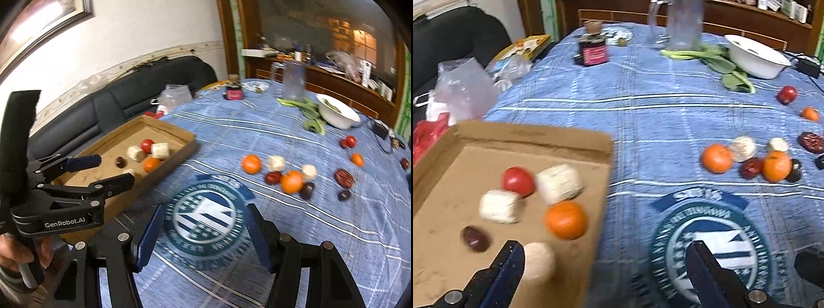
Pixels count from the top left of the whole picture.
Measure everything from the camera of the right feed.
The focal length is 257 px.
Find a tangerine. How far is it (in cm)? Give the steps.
Pixel: (566, 220)
Opposite edges: (547, 228), (587, 213)
Size in the image = √((587 − 547)² + (228 − 213)²) = 43 px
Actual size ≈ 3.5 cm
Distance from the camera = focal length × actual size / size in the image = 257 × 3.5 / 43 = 20.9 cm
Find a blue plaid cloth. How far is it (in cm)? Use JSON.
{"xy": [648, 110], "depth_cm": 34.8}
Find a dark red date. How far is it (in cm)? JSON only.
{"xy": [476, 239], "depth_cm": 18.8}
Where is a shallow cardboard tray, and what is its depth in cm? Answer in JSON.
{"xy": [532, 138], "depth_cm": 27.5}
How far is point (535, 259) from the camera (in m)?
0.176
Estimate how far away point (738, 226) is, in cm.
21.9
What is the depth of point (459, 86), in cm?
60.3
